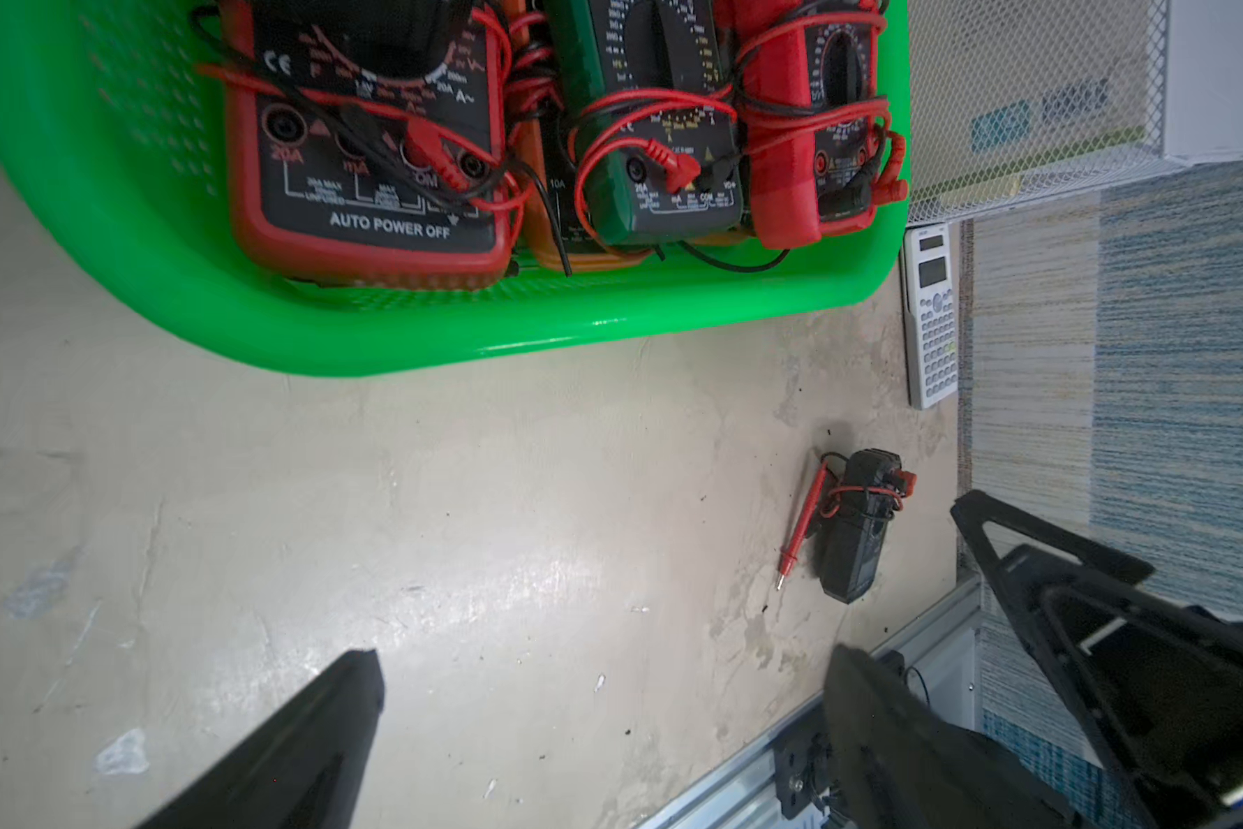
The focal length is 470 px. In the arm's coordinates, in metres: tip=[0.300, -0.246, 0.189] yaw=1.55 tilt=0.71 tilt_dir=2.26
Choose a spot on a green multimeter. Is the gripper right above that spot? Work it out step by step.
Green multimeter: at (625, 45)
Going straight down, the gripper lands at: (421, 505)
Gap right in the picture ≈ 0.059 m
Gap up in the picture ≈ 0.182 m
Picture right, in the arm's axes = (cos(yaw), sin(yaw)) = (cos(1.55), sin(1.55)) = (0.021, 1.000)
Picture up, in the arm's axes = (-sin(yaw), cos(yaw)) = (-1.000, 0.021)
Move = gap right × picture right + gap up × picture up = 0.059 × (0.021, 1.000) + 0.182 × (-1.000, 0.021) = (-0.181, 0.063) m
New position = tip + move = (0.300, -0.246) + (-0.181, 0.063) = (0.119, -0.183) m
Distance to move = √((-0.181)² + 0.063²) = 0.192 m
Lined up (within 0.02 m)? 0.192 ≥ 0.02, so no
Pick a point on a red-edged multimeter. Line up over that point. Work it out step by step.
Red-edged multimeter: at (825, 172)
Going straight down, the gripper lands at: (421, 505)
Gap right in the picture ≈ 0.168 m
Gap up in the picture ≈ 0.155 m
Picture right, in the arm's axes = (cos(yaw), sin(yaw)) = (cos(1.55), sin(1.55)) = (0.021, 1.000)
Picture up, in the arm's axes = (-sin(yaw), cos(yaw)) = (-1.000, 0.021)
Move = gap right × picture right + gap up × picture up = 0.168 × (0.021, 1.000) + 0.155 × (-1.000, 0.021) = (-0.151, 0.171) m
New position = tip + move = (0.300, -0.246) + (-0.151, 0.171) = (0.149, -0.075) m
Distance to move = √((-0.151)² + 0.171²) = 0.228 m
Lined up to begin with (within 0.02 m)? 0.228 ≥ 0.02, so no
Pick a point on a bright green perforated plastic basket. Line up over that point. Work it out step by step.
Bright green perforated plastic basket: at (100, 114)
Going straight down, the gripper lands at: (421, 505)
Gap right in the picture ≈ -0.091 m
Gap up in the picture ≈ 0.116 m
Picture right, in the arm's axes = (cos(yaw), sin(yaw)) = (cos(1.55), sin(1.55)) = (0.021, 1.000)
Picture up, in the arm's axes = (-sin(yaw), cos(yaw)) = (-1.000, 0.021)
Move = gap right × picture right + gap up × picture up = -0.091 × (0.021, 1.000) + 0.116 × (-1.000, 0.021) = (-0.118, -0.089) m
New position = tip + move = (0.300, -0.246) + (-0.118, -0.089) = (0.182, -0.335) m
Distance to move = √((-0.118)² + (-0.089)²) = 0.148 m
Lined up to begin with (within 0.02 m)? 0.148 ≥ 0.02, so no
